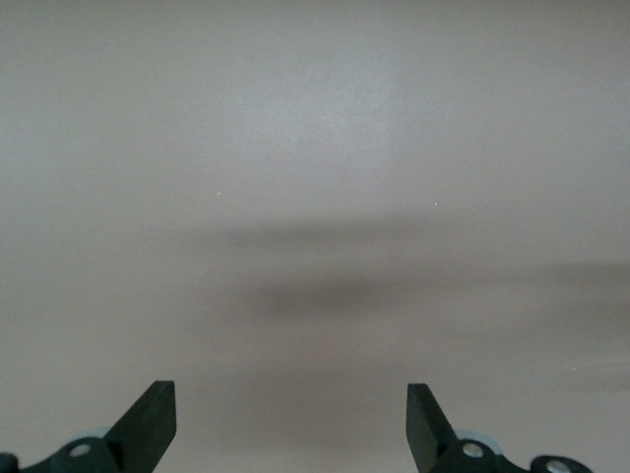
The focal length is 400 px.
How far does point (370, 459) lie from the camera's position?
1.870 ft

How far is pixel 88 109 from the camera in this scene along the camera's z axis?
484 millimetres

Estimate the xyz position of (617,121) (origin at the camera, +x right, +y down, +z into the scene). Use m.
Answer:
(0.367, -0.139, 0.475)

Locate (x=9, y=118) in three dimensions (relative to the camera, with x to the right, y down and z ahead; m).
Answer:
(-0.378, -0.146, 0.488)

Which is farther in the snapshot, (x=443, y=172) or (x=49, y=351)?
(x=49, y=351)

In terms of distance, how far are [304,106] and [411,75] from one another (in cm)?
13.2

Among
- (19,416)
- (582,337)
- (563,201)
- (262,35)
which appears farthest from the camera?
(19,416)

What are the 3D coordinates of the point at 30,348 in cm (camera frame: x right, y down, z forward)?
(-39.8, 15.7, 54.7)

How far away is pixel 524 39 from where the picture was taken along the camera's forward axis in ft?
1.507

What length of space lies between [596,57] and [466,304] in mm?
334

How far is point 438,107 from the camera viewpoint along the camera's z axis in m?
0.476

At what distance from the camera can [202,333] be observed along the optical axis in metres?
0.539

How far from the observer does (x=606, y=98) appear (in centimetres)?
47.0

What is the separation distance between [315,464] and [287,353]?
182 mm

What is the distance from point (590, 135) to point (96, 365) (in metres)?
0.720

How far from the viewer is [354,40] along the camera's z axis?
463mm

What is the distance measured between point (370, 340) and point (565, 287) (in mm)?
269

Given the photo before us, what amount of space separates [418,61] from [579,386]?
0.493 m

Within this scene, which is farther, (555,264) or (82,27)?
(555,264)

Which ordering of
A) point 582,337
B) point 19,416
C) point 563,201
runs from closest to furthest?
point 563,201 → point 582,337 → point 19,416

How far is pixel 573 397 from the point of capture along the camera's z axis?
54.8cm

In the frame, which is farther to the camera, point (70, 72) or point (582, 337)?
point (582, 337)

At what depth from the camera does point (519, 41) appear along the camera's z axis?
46.0cm
